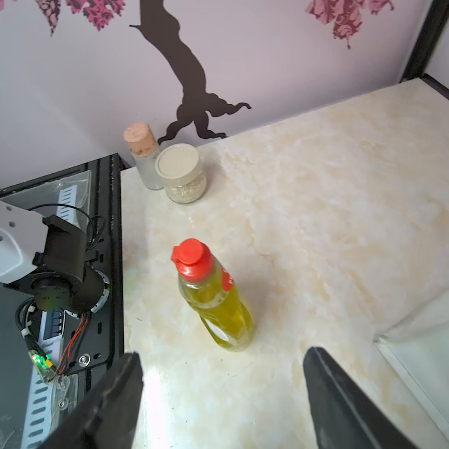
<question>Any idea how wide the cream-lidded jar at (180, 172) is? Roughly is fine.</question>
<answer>7cm.</answer>
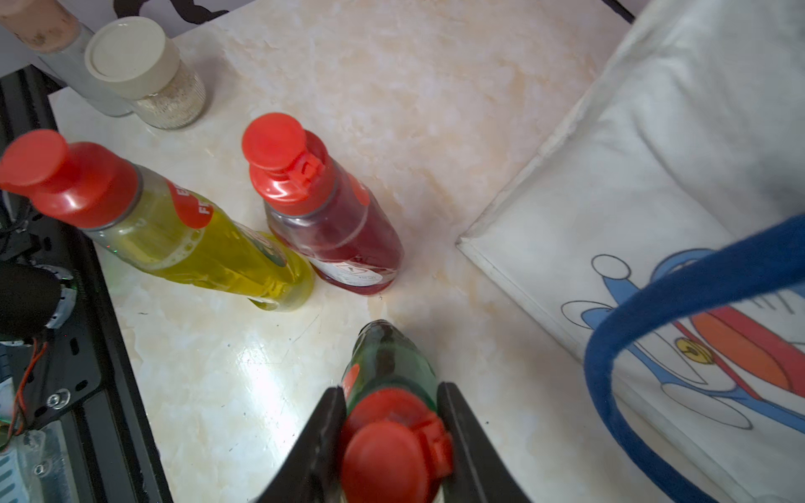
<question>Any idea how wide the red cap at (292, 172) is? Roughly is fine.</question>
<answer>3cm.</answer>
